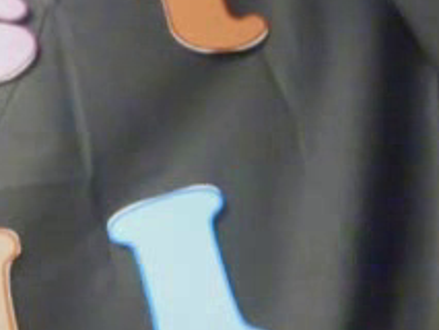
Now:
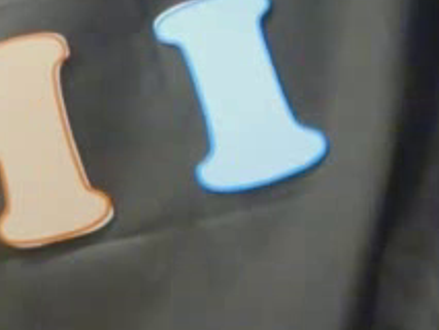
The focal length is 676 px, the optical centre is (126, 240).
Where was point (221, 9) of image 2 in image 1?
[175, 208]
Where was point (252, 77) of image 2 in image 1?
[202, 278]
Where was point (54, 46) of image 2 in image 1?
[7, 242]
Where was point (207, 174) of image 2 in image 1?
out of view
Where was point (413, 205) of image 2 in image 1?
out of view
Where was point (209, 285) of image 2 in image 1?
out of view
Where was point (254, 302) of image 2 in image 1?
out of view
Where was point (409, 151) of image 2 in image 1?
out of view
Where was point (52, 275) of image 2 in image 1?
out of view
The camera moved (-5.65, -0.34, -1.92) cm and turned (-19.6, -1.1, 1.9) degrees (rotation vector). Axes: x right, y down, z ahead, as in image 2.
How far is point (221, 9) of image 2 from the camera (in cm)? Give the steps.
Match in image 1: (175, 208)
Lens distortion: too large to triangulate
Estimated depth: about 91.6 cm
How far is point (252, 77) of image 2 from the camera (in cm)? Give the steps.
Match in image 1: (202, 278)
Lens distortion: too large to triangulate
Estimated depth: about 89.6 cm
